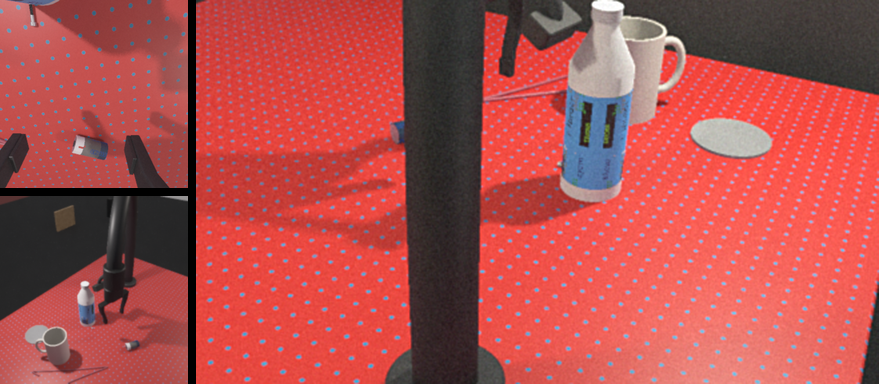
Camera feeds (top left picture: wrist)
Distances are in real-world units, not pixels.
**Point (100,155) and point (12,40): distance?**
187 mm

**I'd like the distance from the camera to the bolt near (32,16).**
150 mm

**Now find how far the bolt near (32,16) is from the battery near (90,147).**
178 mm

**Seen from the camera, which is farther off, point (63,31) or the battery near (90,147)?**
the battery near (90,147)

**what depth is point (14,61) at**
176 mm

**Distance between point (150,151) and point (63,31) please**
228 mm

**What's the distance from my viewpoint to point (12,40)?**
164 mm

